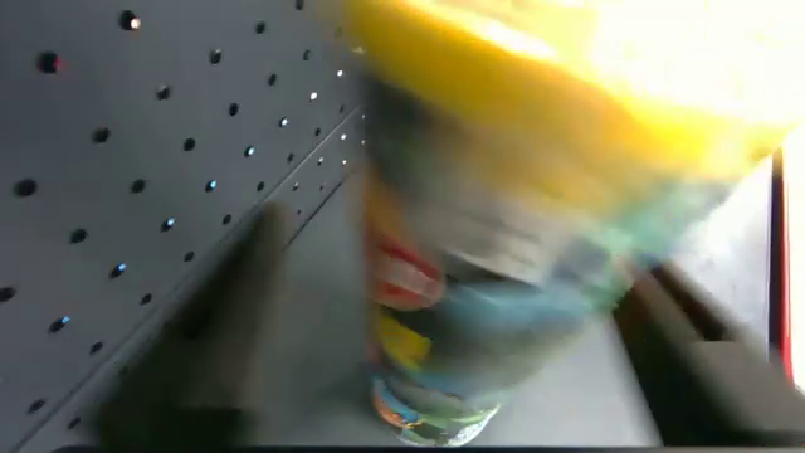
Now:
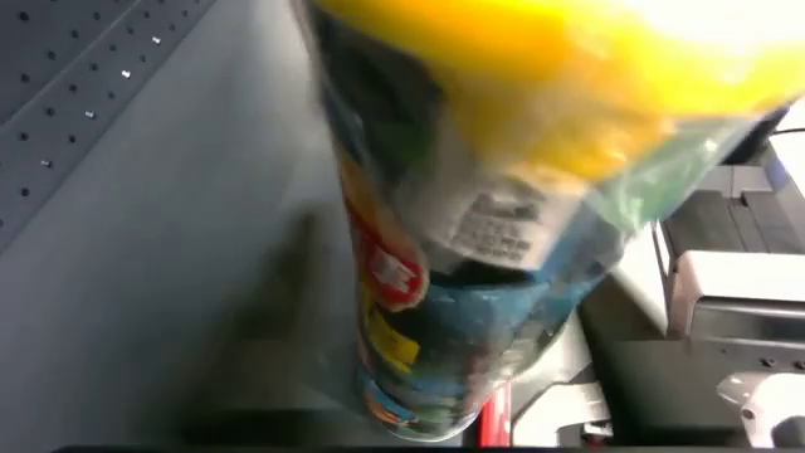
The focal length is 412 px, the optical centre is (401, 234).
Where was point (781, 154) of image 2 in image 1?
out of view
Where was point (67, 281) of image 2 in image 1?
[300, 358]
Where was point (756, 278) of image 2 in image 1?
out of view
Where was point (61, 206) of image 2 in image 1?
[300, 260]
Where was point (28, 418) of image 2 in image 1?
out of view
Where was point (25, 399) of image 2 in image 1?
out of view
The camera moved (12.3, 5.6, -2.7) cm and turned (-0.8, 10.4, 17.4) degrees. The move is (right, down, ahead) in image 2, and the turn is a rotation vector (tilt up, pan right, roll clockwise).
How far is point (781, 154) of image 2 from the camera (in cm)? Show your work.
Match in image 1: out of view, so can't triangulate
Depth by eye ≈ 42.2 cm
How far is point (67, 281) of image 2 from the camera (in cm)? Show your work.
Match in image 1: (300, 358)
Lens distortion: small
Without the rotation = (300, 358) rotated by (0.8, -10.4, -17.4) degrees = (262, 396)
Parallax in x = 262 − 67 = 195 px
Pixels from centre = 262 − 401 = -139 px
Depth = (focal length × move right − pixels from centre × move ahead) / parallax = (412 × 12.3 − (-139) × (-2.7)) / 195 = (5067.6 − 375.3) / 195 = 4692.3 / 195 = 24.1 cm
